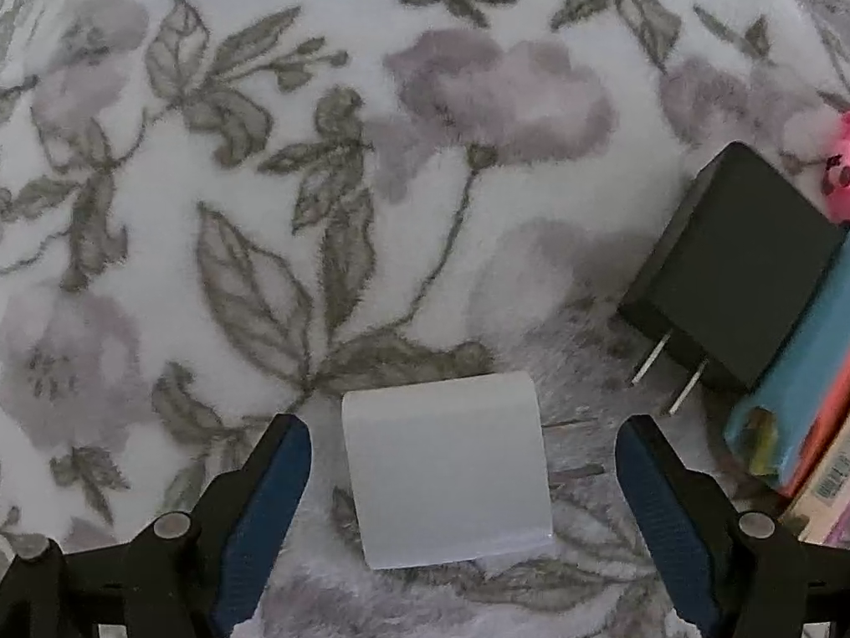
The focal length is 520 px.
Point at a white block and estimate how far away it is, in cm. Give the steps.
Pixel: (450, 482)
Edges: (351, 483), (545, 459)
Apparent span = sqrt((545 - 351)^2 + (483 - 459)^2) = 195 px
Actual span ≈ 4.3 cm
Distance from the camera = focal length * actual span / apparent span = 520 * 4.3 / 195 = 11.5 cm
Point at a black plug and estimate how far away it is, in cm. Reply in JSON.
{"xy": [738, 263], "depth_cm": 11.1}
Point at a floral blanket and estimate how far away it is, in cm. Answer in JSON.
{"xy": [325, 59], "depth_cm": 14.6}
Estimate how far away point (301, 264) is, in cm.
13.7
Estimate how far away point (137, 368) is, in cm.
13.1
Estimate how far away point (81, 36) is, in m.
0.145
